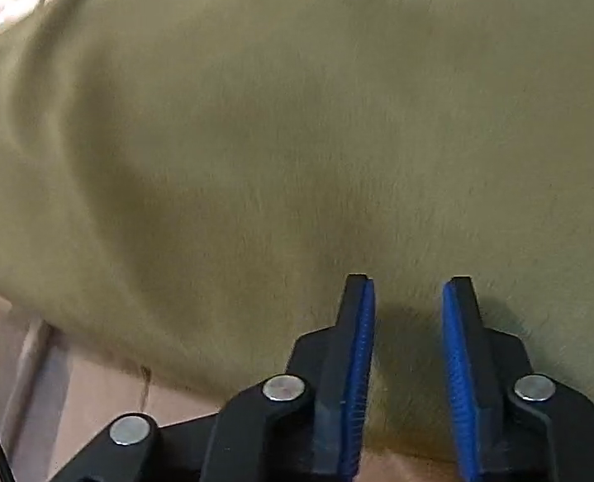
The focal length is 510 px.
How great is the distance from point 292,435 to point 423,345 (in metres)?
0.052

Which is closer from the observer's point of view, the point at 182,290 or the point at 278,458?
the point at 278,458

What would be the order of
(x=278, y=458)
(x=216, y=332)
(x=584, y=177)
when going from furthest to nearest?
(x=216, y=332)
(x=584, y=177)
(x=278, y=458)

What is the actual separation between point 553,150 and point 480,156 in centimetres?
1.9

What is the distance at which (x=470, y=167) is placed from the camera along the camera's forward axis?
12.7 cm

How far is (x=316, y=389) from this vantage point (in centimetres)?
8.8

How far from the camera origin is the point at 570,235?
0.110m

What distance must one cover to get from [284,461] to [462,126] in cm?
9.7

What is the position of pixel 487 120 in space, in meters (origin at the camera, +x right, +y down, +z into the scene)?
(0.050, -0.031, 0.128)

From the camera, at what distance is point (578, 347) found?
0.333 ft

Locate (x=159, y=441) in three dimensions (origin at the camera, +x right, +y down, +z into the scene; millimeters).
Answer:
(-23, 33, 79)

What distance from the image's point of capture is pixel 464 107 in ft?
0.436

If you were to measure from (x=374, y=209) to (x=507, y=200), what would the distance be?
0.035 meters

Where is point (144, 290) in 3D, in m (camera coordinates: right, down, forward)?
(-0.051, 0.017, 0.169)

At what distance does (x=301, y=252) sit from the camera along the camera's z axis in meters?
0.145

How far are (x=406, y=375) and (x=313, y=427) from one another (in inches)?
1.85

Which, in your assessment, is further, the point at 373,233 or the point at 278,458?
the point at 373,233

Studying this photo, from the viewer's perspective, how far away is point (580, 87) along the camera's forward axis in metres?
0.117

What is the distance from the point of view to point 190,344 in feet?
0.515

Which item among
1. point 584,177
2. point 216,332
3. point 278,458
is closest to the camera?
point 278,458

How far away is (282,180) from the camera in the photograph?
15.4cm

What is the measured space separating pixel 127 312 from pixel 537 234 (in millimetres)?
130
